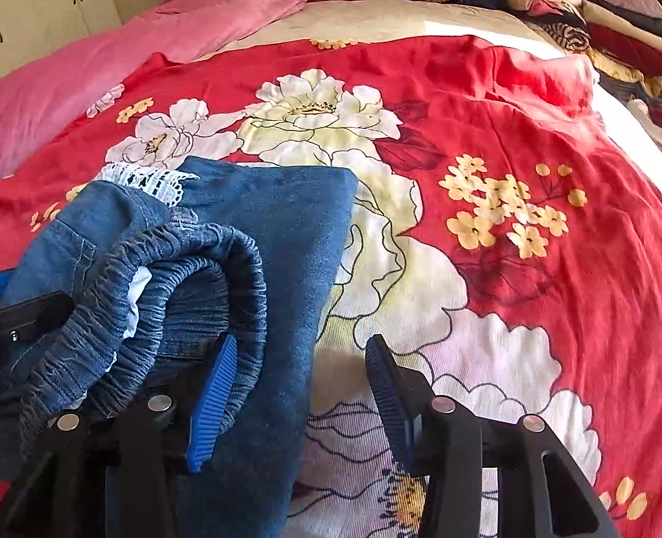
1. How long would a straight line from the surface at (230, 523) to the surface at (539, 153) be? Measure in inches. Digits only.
11.8
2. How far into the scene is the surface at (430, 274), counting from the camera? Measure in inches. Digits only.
6.1
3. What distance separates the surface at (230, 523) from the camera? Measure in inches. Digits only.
3.1
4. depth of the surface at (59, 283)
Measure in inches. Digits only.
4.8
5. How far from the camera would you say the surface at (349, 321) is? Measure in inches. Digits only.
5.5
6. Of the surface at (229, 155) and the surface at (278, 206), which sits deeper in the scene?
surface at (229, 155)
